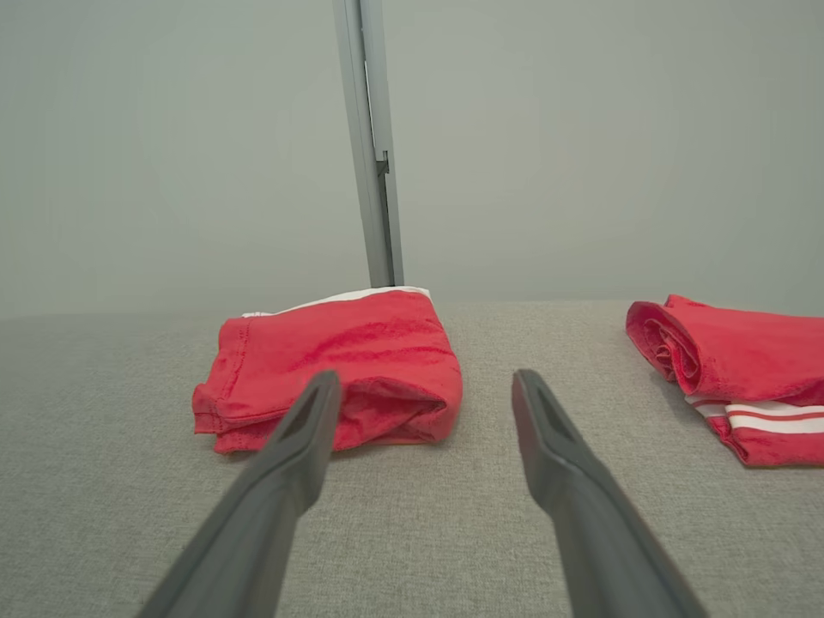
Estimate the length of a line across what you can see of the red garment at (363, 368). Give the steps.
True size ≈ 16.8 cm
Opposite edges: (205, 382), (457, 360)
Size in the image = √((457 - 205)² + (382 - 360)²) = 253 px
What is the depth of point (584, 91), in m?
0.622
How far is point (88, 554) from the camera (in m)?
0.211
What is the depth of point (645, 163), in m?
0.656
